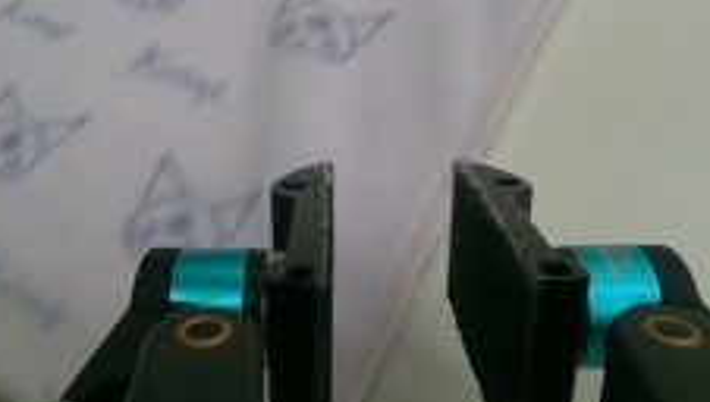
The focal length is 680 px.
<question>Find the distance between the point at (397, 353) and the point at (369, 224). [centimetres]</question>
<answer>~2.7 centimetres.</answer>
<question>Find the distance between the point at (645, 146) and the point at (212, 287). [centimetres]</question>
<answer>~9.5 centimetres.</answer>
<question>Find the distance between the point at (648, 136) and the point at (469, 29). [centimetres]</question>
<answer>~4.7 centimetres.</answer>
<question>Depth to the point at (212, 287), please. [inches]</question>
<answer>~3.2 inches.</answer>
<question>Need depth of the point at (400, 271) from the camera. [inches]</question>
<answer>~5.3 inches.</answer>
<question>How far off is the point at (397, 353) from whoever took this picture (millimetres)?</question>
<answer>~128 millimetres.</answer>
